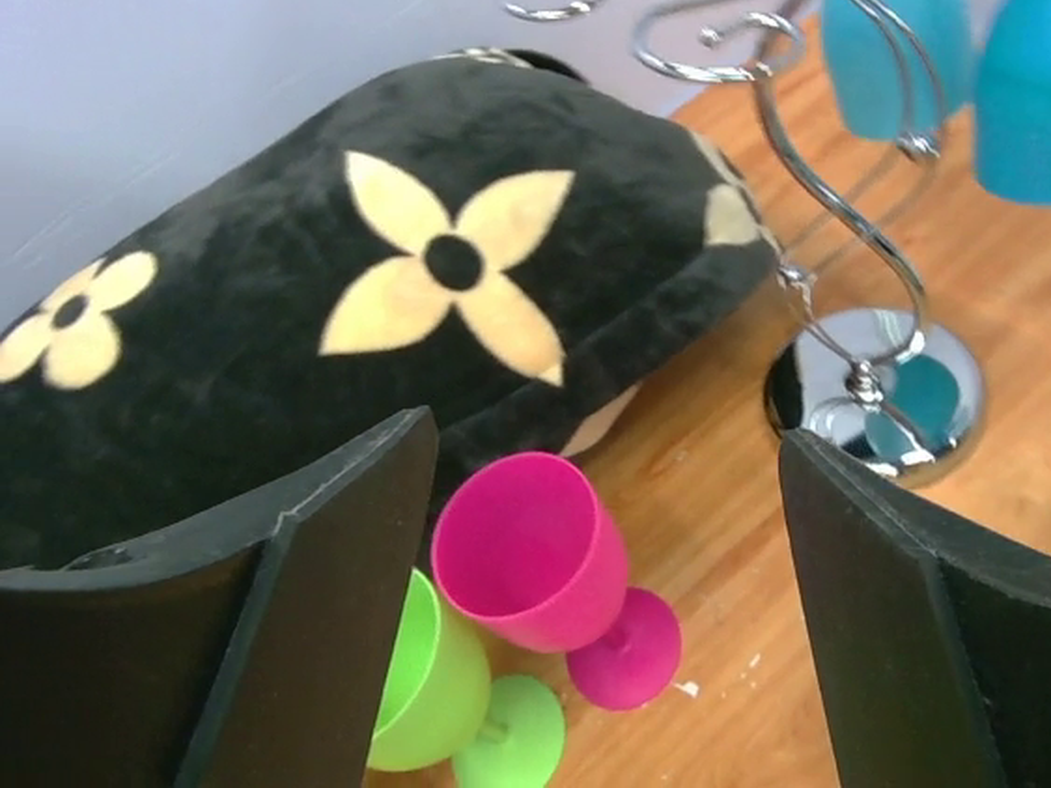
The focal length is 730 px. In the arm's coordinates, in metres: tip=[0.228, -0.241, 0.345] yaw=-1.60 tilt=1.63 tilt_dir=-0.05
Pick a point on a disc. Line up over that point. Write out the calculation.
Disc: at (620, 671)
Where the gripper would land: below the picture
Error right in the picture: about -0.095 m
Error up in the picture: about 0.070 m
Picture right, in the arm's axes = (cos(yaw), sin(yaw)) = (cos(-1.60), sin(-1.60)) = (-0.029, -1.000)
Picture up, in the arm's axes = (-sin(yaw), cos(yaw)) = (1.000, -0.029)
Move = error right * picture right + error up * picture up = -0.095 * (-0.029, -1.000) + 0.070 * (1.000, -0.029) = (0.073, 0.093) m
Target = tip + move = (0.228, -0.241) + (0.073, 0.093) = (0.301, -0.148) m
Length of the move = sqrt(0.073^2 + 0.093^2) = 0.118 m
Lined up to begin with (within 0.02 m)? 0.118 >= 0.02, so no
